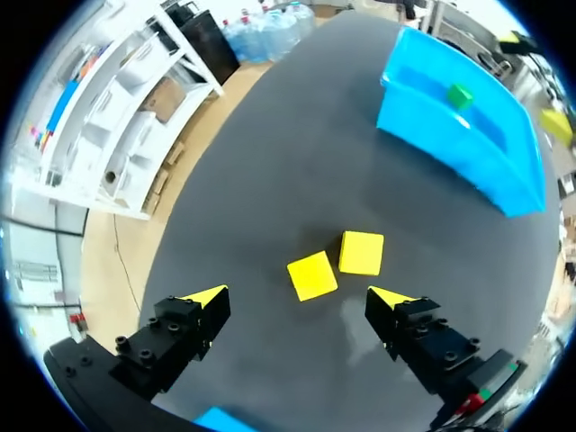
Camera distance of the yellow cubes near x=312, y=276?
~13.6cm
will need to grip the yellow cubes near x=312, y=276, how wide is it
~3.2cm
